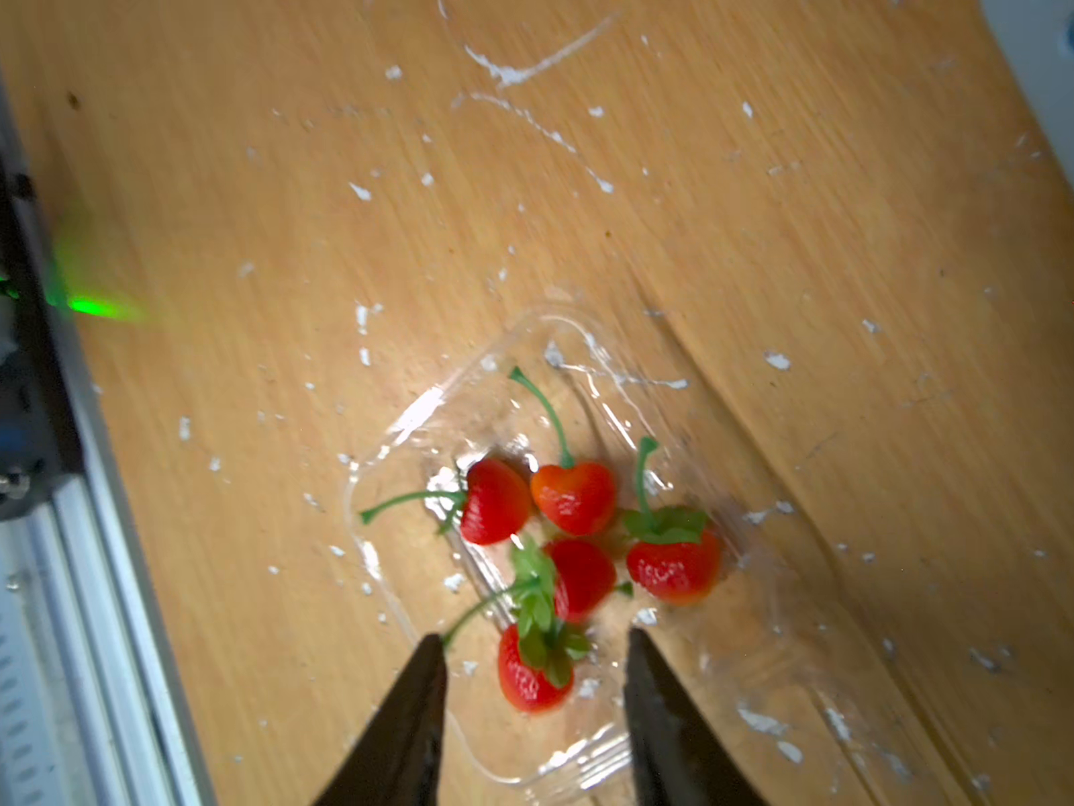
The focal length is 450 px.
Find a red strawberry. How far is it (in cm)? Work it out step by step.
Position in the image: (584, 566)
Opposite edges: (556, 583), (615, 572)
Apparent span = √((615 − 556)² + (583 − 572)²) = 60 px
Physical span ≈ 2.0 cm
Depth = focal length × physical span ÷ apparent span = 450 × 2.0 ÷ 60 = 15.0 cm
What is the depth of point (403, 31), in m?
0.19
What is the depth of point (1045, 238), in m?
0.12
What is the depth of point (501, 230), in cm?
17.1
